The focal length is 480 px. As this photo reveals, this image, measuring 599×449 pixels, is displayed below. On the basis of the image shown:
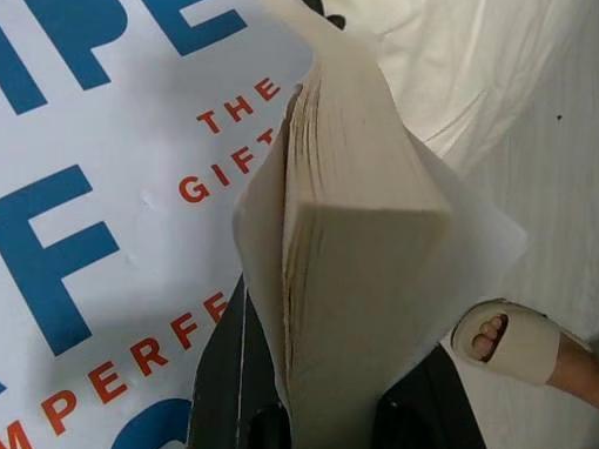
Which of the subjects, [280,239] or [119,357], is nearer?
[280,239]

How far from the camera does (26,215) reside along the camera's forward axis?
0.113 meters

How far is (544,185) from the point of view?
2.760 feet

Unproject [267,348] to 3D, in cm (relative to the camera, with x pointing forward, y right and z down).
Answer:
(6.8, -0.5, 1.8)

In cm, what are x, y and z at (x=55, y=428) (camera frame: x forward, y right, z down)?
(10.1, -5.3, 4.4)

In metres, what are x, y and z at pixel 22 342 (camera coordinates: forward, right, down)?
(0.106, -0.064, 0.027)

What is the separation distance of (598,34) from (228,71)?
0.955 meters

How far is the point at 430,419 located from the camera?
0.065 meters

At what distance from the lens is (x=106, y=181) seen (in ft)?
0.389

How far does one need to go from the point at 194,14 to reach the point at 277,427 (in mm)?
120

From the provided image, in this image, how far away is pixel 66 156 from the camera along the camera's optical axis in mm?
118

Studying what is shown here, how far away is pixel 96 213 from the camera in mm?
116

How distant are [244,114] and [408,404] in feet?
0.297

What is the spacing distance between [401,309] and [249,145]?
77 millimetres

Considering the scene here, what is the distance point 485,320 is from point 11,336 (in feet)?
2.356

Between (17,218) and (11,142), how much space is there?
0.021 metres

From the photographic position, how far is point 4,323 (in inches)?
4.20

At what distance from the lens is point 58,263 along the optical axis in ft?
0.364

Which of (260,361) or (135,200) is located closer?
(260,361)

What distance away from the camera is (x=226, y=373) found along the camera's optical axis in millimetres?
66
